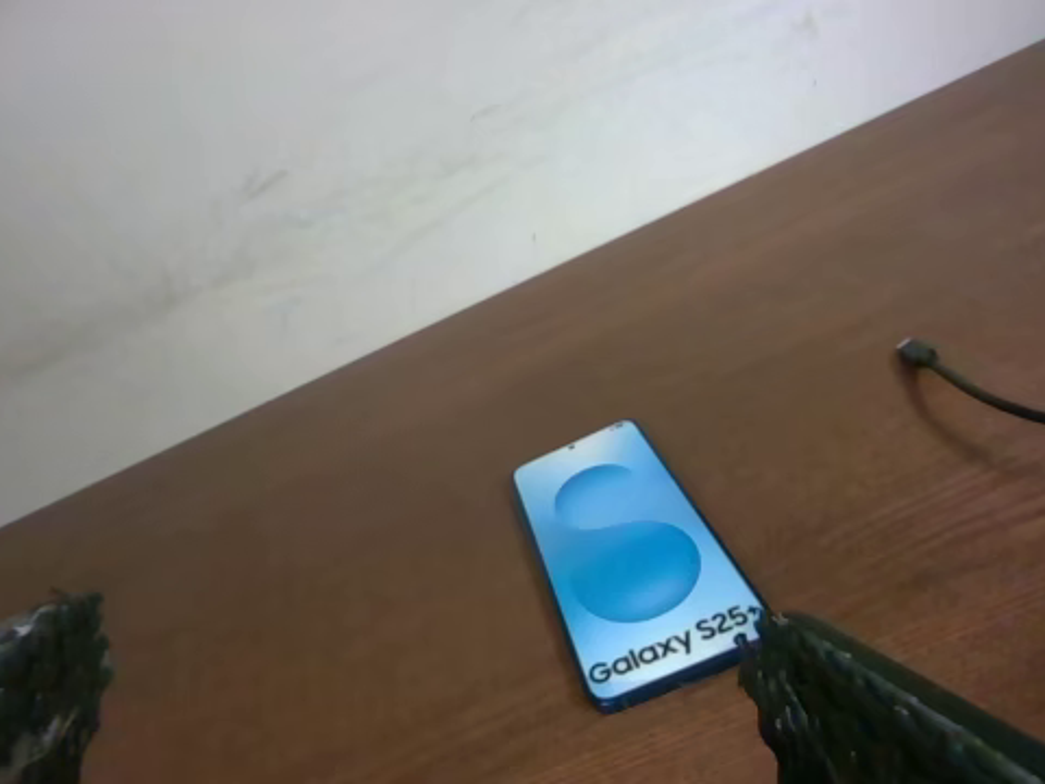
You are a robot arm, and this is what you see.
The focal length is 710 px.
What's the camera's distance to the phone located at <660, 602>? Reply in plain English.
The phone located at <660, 602> sits 0.29 m from the camera.
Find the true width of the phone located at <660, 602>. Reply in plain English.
The phone located at <660, 602> measures 0.07 m across.
